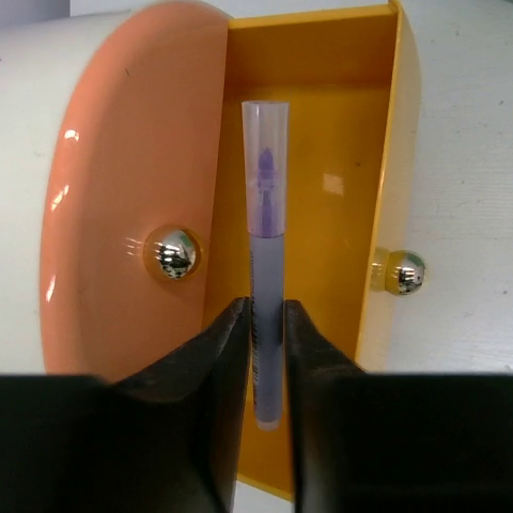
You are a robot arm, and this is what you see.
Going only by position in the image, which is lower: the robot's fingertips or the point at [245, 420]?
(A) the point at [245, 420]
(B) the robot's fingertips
(A)
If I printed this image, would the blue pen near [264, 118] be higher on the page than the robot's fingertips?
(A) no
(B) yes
(B)
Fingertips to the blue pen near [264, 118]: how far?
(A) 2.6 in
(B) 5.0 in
(A)
